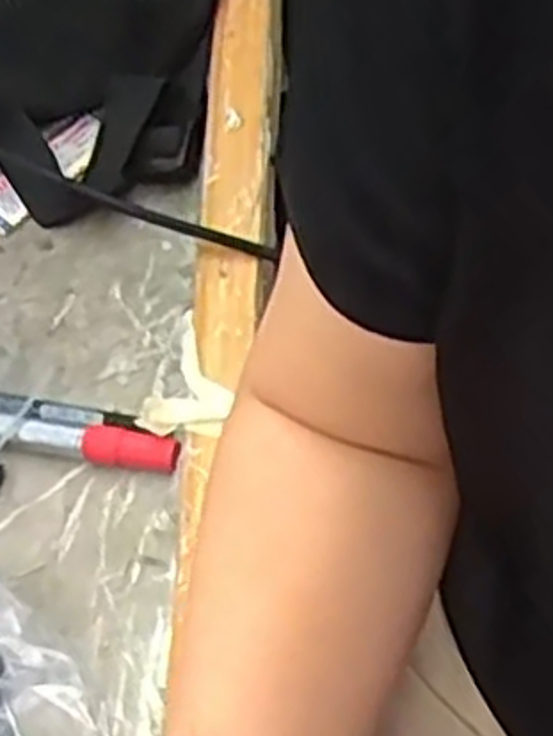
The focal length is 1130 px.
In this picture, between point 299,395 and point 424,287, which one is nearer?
point 424,287

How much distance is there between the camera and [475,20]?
0.236m

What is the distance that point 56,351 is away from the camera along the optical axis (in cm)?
53.0

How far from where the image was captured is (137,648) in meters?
0.450

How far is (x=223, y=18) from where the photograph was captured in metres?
0.586

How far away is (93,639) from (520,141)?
0.958ft

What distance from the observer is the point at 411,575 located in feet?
1.215

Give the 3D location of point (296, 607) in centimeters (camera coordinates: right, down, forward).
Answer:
(0.6, 7.5, 34.9)

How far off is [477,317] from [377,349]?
1.81 inches

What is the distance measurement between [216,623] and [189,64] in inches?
12.67

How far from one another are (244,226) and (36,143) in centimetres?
13.8

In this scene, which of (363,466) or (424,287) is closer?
(424,287)

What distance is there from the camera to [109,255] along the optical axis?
55.1 centimetres

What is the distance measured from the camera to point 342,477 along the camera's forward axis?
1.191 feet

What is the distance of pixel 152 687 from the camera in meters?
0.441

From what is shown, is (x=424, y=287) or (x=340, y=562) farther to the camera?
(x=340, y=562)

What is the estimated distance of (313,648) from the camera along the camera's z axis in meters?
0.346

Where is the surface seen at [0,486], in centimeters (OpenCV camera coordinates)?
(-11.9, 5.2, 49.5)

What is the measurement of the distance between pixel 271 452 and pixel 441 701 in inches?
7.97

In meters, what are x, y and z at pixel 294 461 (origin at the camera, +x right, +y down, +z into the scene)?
(0.006, 0.031, 0.368)

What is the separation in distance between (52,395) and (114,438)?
1.83 inches
